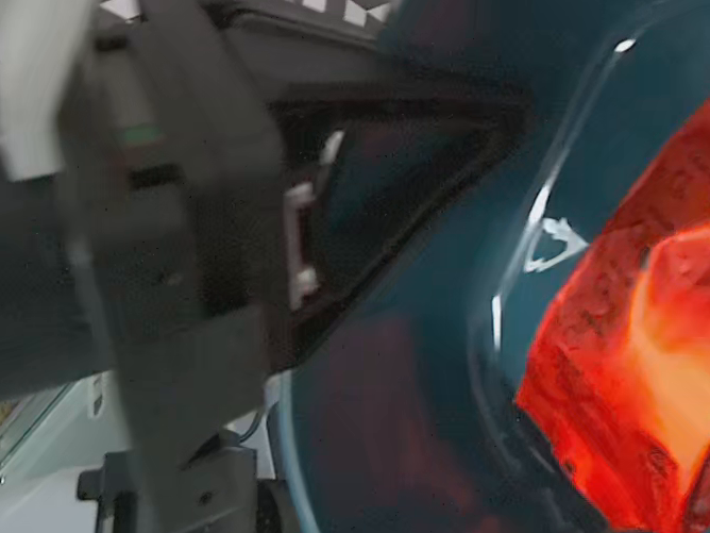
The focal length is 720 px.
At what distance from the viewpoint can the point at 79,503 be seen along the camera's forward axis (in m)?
0.329

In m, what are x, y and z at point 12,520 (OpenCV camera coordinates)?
(-0.135, 0.091, 0.323)

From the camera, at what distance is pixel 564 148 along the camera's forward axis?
0.184 metres

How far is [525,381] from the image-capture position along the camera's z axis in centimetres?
18.6

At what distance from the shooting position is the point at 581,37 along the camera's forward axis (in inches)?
6.59

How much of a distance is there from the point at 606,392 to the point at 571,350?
0.012 metres

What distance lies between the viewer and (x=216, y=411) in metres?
0.135

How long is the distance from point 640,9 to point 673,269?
5.9 cm

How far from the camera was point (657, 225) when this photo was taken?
15.8cm

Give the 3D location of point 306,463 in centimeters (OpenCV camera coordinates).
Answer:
(-1.0, 4.2, 18.2)

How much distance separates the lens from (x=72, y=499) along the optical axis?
0.329 m

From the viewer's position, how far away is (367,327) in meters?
0.194

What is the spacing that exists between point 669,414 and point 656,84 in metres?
0.072

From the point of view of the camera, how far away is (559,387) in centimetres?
17.7

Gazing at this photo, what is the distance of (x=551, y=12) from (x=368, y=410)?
0.105 metres

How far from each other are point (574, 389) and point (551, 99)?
0.221 ft

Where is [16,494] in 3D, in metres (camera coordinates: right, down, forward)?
(-0.136, 0.083, 0.328)
